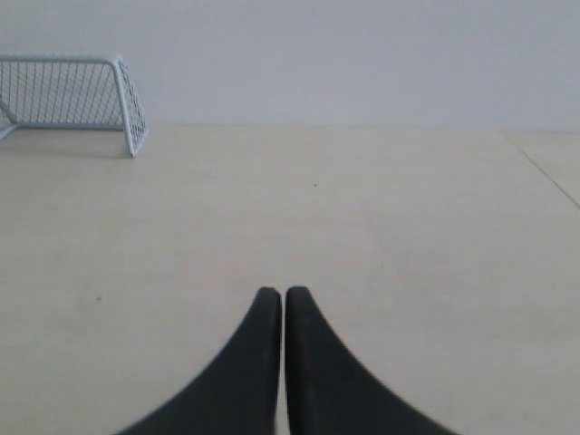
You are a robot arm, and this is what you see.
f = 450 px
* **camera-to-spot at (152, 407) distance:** 29 centimeters
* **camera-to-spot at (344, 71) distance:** 63 centimeters
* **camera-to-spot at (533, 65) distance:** 63 centimeters
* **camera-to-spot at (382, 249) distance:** 44 centimeters
